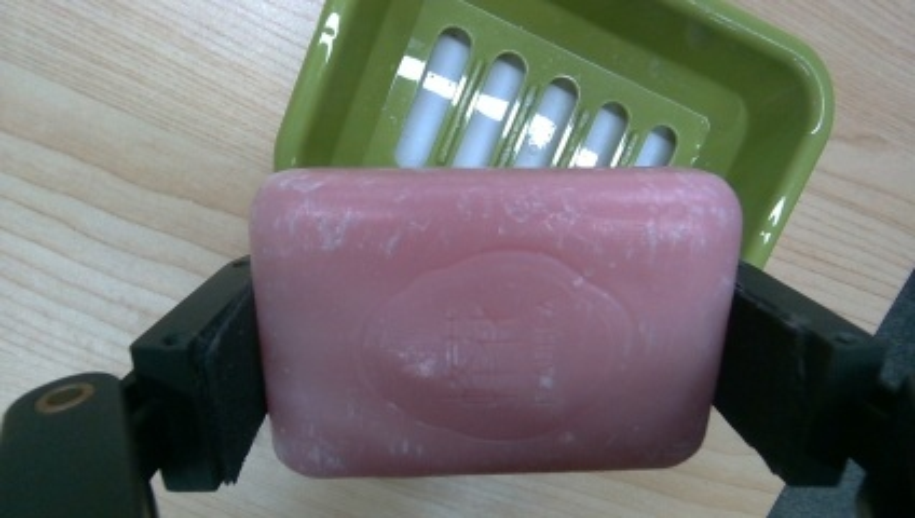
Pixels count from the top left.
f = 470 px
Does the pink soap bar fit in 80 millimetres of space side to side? Yes
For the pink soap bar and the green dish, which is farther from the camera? The green dish
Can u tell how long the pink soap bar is 73 millimetres
